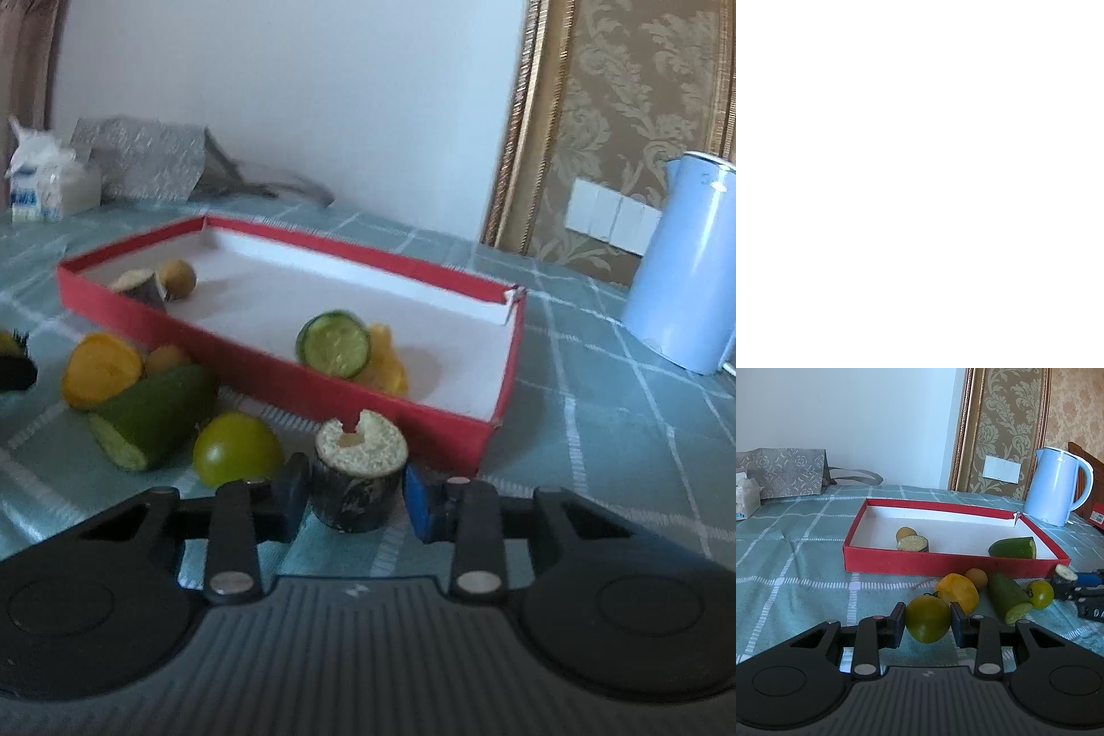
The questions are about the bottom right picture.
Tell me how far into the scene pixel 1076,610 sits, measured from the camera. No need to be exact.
Approx. 21 cm
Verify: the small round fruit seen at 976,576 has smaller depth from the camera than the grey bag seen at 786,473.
Yes
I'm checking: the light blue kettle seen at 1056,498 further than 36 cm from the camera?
Yes
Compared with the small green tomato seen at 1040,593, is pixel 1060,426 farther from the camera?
Yes
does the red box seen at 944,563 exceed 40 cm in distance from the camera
No
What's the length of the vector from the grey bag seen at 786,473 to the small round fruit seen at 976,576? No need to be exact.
Approx. 50 cm
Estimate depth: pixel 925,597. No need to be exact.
Approx. 14 cm
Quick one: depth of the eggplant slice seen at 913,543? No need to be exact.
Approx. 24 cm
